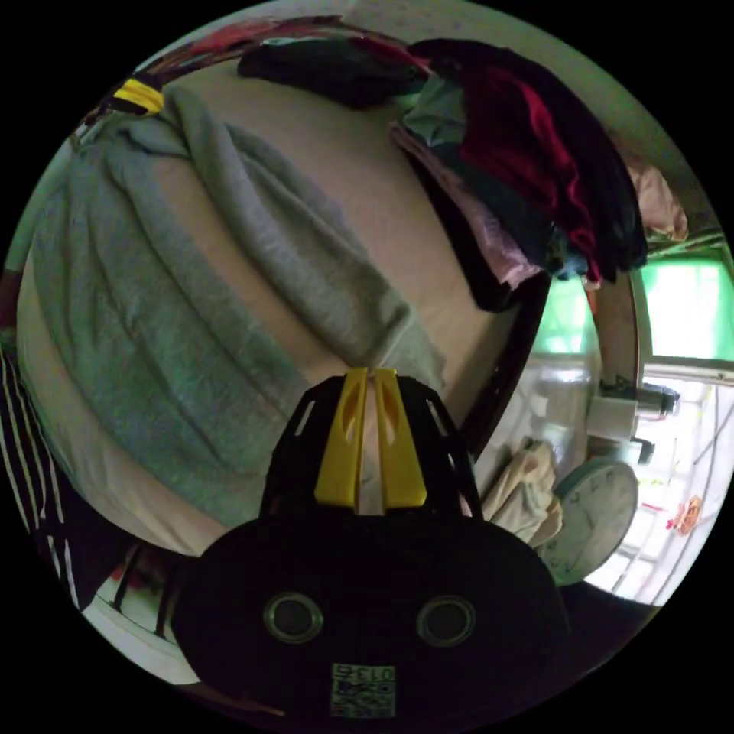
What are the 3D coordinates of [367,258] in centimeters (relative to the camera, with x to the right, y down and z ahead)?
(-0.4, -17.0, 28.8)

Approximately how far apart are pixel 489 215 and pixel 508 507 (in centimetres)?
56.1

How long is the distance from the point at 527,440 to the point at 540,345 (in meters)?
0.203

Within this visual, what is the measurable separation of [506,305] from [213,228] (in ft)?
1.738

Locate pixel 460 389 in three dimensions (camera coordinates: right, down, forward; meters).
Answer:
(0.170, 0.028, 0.383)

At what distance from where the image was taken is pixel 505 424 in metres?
0.337

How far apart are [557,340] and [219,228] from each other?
70.3 cm

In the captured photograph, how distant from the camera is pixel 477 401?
40.1 cm

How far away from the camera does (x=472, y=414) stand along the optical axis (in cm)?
39.5

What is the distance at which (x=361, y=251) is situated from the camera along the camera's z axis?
11.19 inches

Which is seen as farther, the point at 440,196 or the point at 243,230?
the point at 440,196

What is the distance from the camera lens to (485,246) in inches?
12.64

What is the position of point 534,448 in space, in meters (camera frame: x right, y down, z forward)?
(0.338, 0.152, 0.351)

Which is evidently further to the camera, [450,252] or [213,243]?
[450,252]

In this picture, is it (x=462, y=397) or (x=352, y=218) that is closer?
(x=352, y=218)

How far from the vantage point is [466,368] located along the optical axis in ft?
1.260

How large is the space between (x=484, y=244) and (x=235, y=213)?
0.405 m

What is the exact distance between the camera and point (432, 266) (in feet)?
1.105

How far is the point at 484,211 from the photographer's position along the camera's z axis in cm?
29.4

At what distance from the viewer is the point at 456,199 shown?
300mm

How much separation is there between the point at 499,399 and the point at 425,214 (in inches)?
14.51
